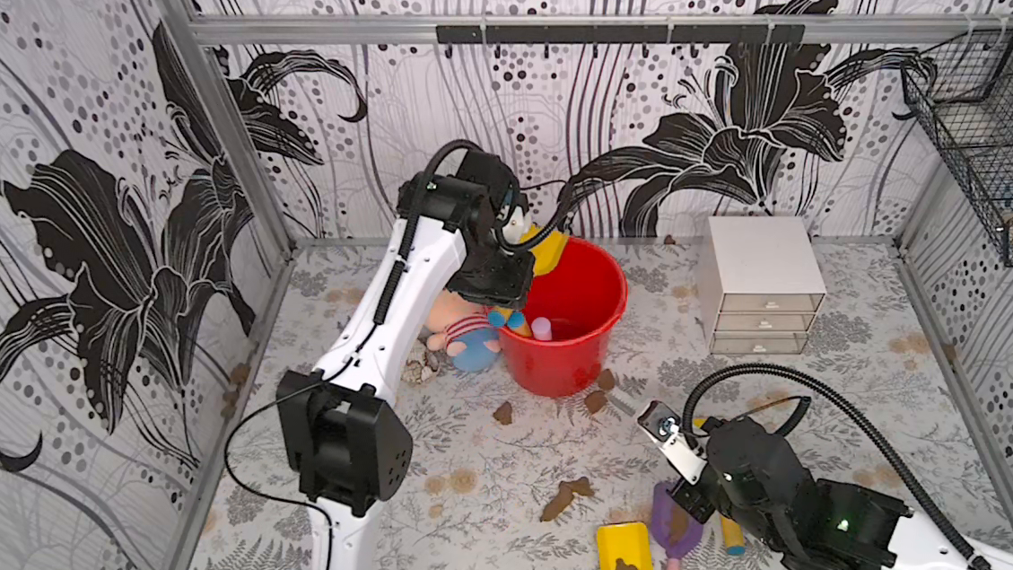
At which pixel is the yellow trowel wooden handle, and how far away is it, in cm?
(625, 549), 86.3 cm
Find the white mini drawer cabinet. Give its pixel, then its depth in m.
(764, 287), 0.973 m
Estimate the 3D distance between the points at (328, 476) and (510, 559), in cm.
37.2
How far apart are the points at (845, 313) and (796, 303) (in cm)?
18.9
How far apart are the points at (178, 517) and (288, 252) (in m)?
0.507
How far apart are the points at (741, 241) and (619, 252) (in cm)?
25.5
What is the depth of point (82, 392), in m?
0.761
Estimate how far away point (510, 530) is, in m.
0.892
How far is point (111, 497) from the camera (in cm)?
81.8
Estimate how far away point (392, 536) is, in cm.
88.4
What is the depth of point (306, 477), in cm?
57.8
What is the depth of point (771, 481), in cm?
55.6
